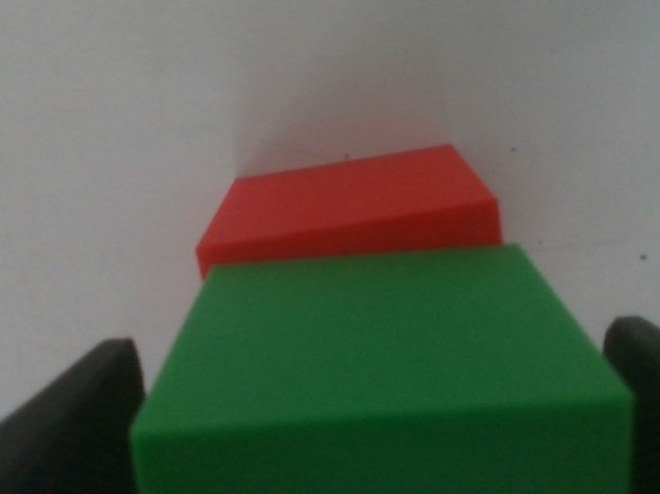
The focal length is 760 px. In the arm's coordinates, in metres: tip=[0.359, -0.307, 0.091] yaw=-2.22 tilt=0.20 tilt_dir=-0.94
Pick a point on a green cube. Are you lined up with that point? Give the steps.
Green cube: pixel (396, 372)
Going straight down, the gripper lands at: (388, 380)
Offset right in the image: about -0.002 m
Offset up in the image: about 0.012 m
Image right, in the arm's axes = (cos(yaw), sin(yaw)) = (cos(-2.22), sin(-2.22)) = (-0.605, -0.797)
Image up, in the arm's axes = (-sin(yaw), cos(yaw)) = (0.797, -0.605)
Move = offset right * image right + offset up * image up = -0.002 * (-0.605, -0.797) + 0.012 * (0.797, -0.605) = (0.011, -0.006) m
New position = tip + move = (0.359, -0.307) + (0.011, -0.006) = (0.370, -0.313) m
Length of the move = sqrt(0.011^2 + (-0.006)^2) = 0.013 m
Lined up (within 0.02 m)? 0.013 < 0.02, so yes
